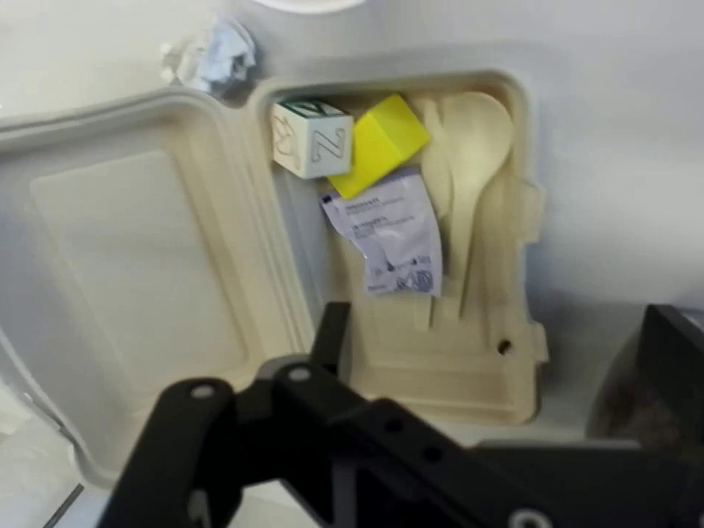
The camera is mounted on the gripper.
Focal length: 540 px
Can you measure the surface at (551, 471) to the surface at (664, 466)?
2.0 centimetres
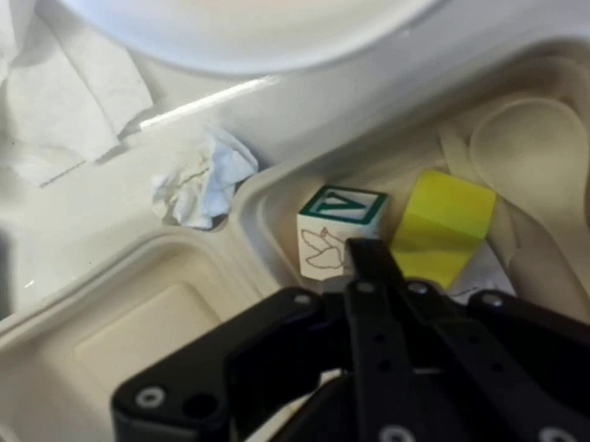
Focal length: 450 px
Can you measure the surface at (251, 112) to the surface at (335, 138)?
3.8 centimetres
